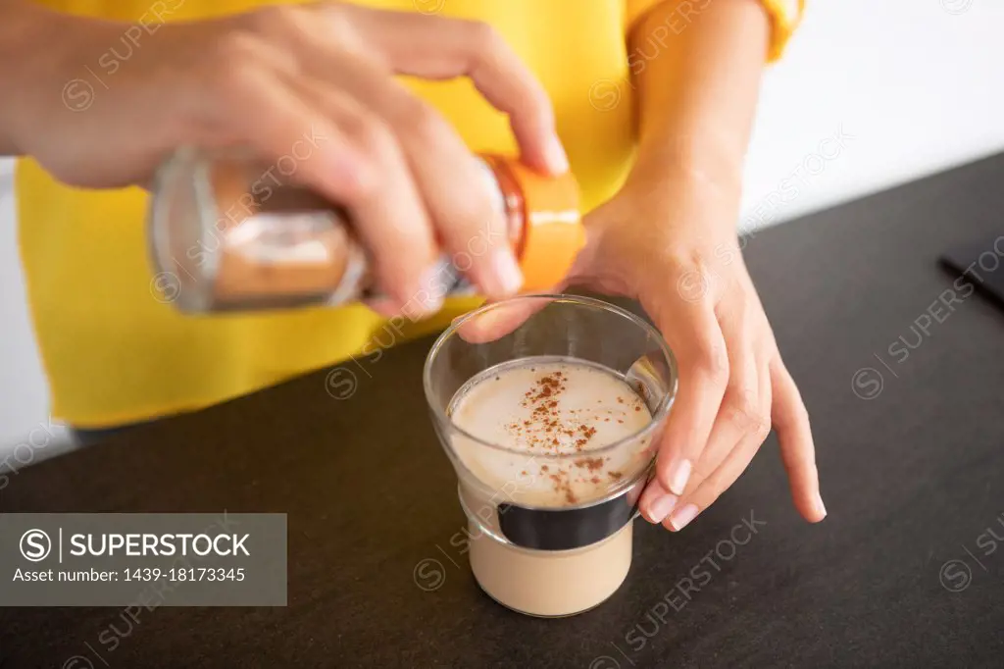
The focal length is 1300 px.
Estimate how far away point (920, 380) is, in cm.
56.6
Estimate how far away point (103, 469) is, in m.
0.521
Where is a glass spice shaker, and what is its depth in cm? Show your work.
Location: (317, 238)
Endpoints: (151, 238), (584, 232)
Span in pixels = √((584 - 151)² + (238 - 232)²) = 433 px
Actual span ≈ 11.4 cm
Depth = focal length × actual span / span in pixels = 1300 × 11.4 / 433 = 34.2 cm
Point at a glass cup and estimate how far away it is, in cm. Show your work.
Location: (566, 446)
Endpoints: (550, 295), (550, 615)
Span in pixels = 615 - 295 = 320 px
Actual span ≈ 11.2 cm
Depth = focal length × actual span / span in pixels = 1300 × 11.2 / 320 = 45.5 cm
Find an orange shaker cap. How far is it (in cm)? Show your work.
Location: (547, 225)
Endpoints: (541, 174), (551, 287)
Span in pixels = √((551 - 541)² + (287 - 174)²) = 113 px
Actual span ≈ 3.3 cm
Depth = focal length × actual span / span in pixels = 1300 × 3.3 / 113 = 38.0 cm
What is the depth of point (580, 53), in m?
0.593
